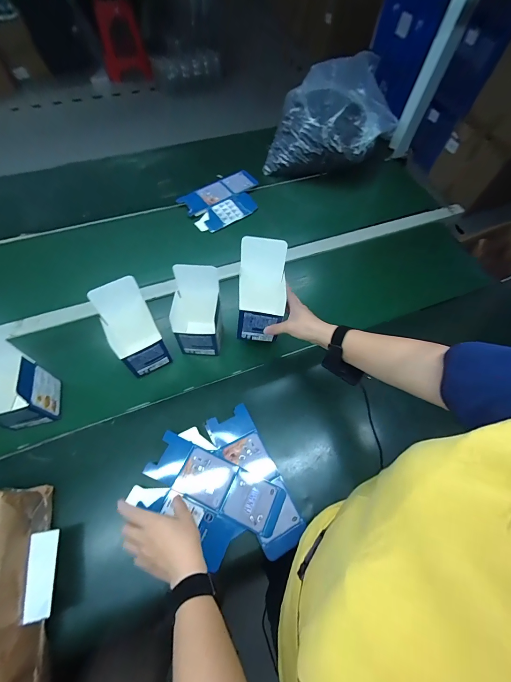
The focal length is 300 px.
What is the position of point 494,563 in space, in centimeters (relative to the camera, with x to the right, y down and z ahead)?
(13.2, 12.3, 16.3)

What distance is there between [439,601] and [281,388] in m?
0.480

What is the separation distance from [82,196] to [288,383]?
0.693m

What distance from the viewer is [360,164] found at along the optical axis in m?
0.918

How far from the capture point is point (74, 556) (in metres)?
0.461

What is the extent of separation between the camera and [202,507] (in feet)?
1.628

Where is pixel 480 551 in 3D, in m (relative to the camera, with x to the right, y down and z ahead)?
(0.130, 0.121, 0.171)

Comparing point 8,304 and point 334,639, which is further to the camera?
point 8,304

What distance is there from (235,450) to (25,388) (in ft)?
1.183

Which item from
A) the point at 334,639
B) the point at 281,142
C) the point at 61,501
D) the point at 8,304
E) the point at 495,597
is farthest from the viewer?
the point at 281,142

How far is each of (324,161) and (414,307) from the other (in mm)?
581

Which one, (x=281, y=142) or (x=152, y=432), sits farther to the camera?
(x=281, y=142)

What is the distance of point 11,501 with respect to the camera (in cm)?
40.6

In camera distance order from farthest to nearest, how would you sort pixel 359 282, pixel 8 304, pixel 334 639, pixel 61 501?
pixel 359 282 → pixel 8 304 → pixel 61 501 → pixel 334 639

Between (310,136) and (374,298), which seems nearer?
(310,136)

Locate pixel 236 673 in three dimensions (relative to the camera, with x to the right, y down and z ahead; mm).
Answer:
(-19, 319, 284)

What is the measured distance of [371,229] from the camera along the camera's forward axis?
84.9cm

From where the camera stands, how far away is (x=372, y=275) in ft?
3.145

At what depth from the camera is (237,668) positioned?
289mm

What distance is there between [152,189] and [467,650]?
0.978 m

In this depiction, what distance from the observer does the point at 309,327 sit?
515 millimetres

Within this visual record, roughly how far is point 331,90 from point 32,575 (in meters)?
1.297

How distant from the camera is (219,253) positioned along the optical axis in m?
0.837
